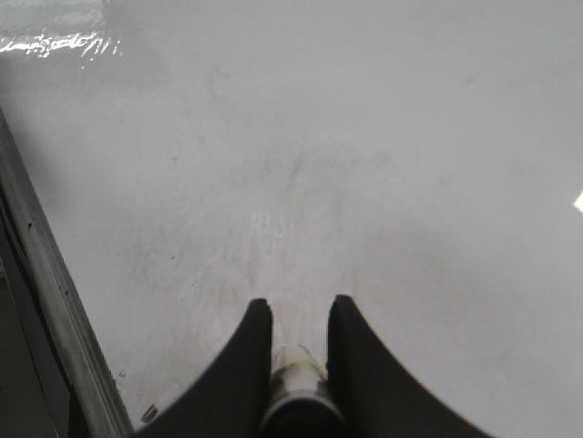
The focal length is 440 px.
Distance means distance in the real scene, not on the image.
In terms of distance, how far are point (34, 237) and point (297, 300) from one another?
0.190m

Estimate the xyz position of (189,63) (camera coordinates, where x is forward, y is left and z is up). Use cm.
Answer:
(31.4, 7.4, 10.2)

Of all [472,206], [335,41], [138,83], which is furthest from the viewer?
[138,83]

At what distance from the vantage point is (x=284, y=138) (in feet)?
0.865

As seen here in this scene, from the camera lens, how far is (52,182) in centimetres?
31.4

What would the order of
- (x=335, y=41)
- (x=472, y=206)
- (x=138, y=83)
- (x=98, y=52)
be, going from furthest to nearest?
(x=98, y=52) > (x=138, y=83) > (x=335, y=41) > (x=472, y=206)

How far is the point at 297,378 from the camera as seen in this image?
0.507ft

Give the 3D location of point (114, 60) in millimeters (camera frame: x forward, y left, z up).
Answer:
(342, 138, 113)

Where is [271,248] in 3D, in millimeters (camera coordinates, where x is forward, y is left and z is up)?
(240, 13, -21)

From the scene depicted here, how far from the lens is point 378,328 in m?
0.207

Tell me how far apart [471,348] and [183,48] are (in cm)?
26.6

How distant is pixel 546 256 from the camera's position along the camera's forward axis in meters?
0.195

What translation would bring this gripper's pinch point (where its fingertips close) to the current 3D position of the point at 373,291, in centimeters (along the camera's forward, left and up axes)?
(9.7, -3.7, -0.7)

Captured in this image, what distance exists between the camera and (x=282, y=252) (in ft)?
0.779

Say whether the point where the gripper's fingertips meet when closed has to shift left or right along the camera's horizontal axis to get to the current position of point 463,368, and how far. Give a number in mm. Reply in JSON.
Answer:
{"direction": "right", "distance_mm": 70}

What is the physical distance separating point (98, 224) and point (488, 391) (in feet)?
0.777

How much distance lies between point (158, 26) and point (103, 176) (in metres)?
0.125

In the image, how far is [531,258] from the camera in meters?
0.197

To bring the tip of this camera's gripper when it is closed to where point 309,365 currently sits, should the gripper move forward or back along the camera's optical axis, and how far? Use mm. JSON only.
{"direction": "forward", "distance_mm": 88}

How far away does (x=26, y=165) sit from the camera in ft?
1.083

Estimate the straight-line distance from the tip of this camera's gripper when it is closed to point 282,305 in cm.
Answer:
11.1

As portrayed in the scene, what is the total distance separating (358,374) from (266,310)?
32 millimetres

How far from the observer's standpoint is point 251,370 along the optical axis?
79 mm

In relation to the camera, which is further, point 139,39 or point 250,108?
point 139,39

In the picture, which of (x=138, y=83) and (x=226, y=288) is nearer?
(x=226, y=288)

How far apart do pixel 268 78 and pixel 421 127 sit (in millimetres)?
104

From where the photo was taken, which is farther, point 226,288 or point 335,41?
point 335,41
